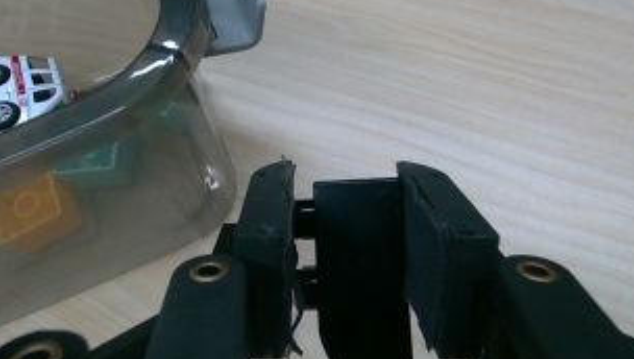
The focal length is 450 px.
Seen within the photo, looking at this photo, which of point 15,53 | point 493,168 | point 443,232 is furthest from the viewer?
point 15,53

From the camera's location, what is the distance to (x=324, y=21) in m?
0.28

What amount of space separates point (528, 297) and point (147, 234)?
0.20 meters

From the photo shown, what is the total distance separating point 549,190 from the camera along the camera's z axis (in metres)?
0.22

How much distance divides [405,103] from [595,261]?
11.8cm

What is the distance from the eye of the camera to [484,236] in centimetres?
7.4

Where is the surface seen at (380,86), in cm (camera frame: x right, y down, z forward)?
(3.6, -5.2, 25.5)

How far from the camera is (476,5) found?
0.27 metres

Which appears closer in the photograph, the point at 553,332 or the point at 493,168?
the point at 553,332

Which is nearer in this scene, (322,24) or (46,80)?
(46,80)

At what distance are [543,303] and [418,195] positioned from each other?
1.26 inches

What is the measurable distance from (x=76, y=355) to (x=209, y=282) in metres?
0.02

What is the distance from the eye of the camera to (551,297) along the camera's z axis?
2.57 inches

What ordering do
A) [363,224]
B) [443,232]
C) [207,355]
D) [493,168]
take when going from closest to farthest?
[207,355] → [443,232] → [363,224] → [493,168]

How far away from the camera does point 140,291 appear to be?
21.9 cm

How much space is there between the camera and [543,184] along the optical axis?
0.727 ft

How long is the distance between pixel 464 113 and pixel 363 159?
6.0cm

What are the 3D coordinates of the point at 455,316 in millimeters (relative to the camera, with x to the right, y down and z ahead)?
(23, 23, 77)

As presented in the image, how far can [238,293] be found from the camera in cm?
6.7

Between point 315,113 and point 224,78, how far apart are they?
62mm

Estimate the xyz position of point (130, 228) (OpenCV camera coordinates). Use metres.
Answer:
(-0.096, 0.025, 0.231)

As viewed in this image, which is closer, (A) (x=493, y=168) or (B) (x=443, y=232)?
(B) (x=443, y=232)

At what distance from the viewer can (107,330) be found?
0.21 m
